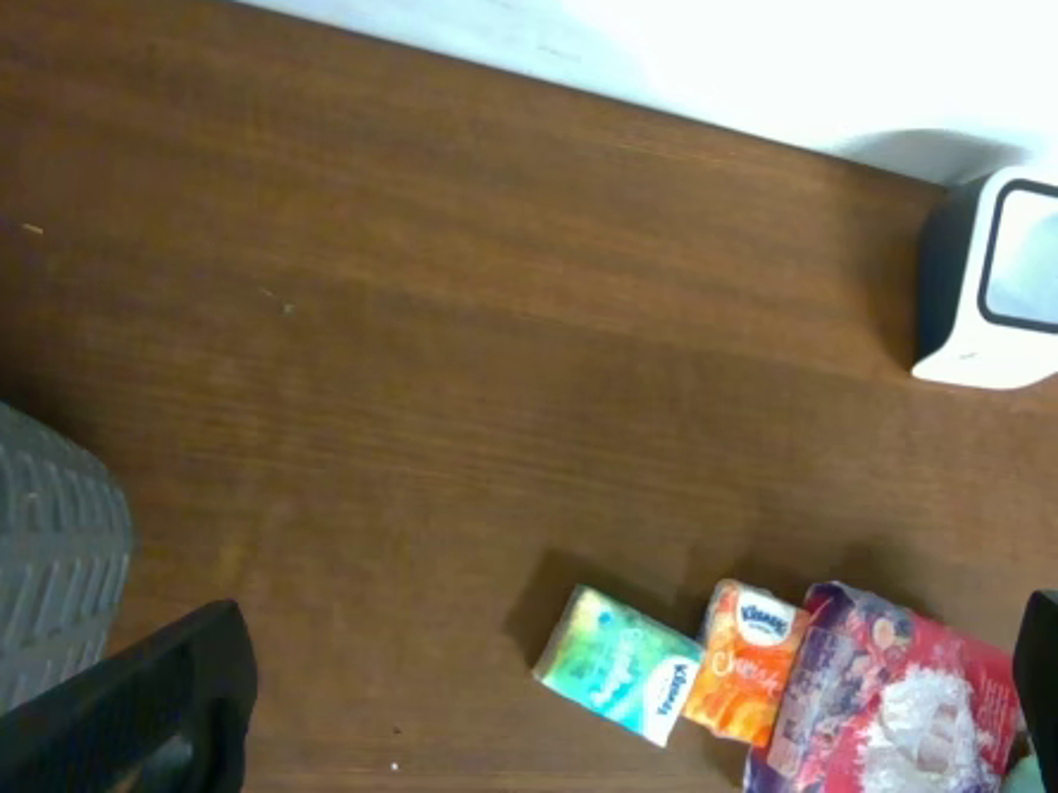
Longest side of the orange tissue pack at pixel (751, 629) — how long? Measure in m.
Approx. 0.077 meters

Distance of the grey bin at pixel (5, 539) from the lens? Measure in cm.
Approx. 22.3 centimeters

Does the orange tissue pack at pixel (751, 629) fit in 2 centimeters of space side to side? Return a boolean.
False

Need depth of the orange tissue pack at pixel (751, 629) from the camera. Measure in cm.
Approx. 42.2 centimeters

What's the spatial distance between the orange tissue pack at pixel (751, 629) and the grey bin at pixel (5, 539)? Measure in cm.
Approx. 33.0 centimeters

